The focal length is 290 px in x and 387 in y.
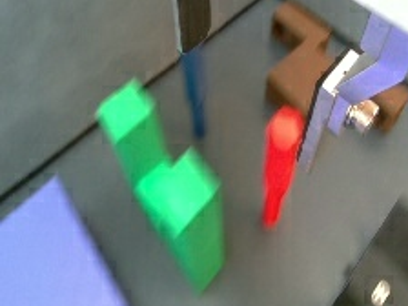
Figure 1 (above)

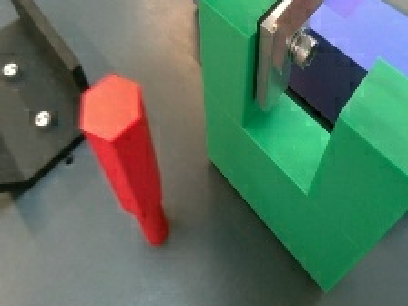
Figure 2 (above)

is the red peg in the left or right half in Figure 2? Left
